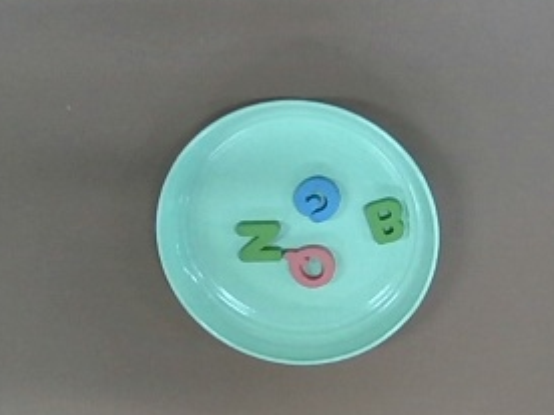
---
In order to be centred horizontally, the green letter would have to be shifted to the left.
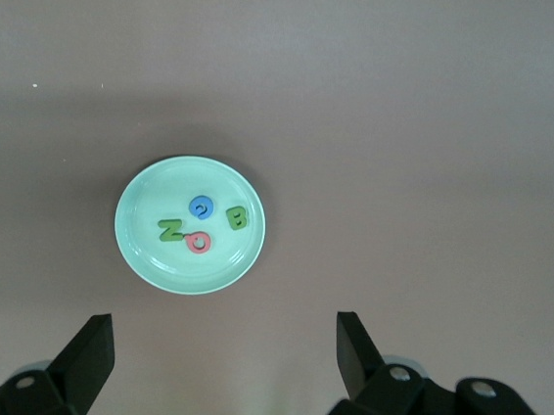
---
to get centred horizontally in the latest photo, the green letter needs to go right.
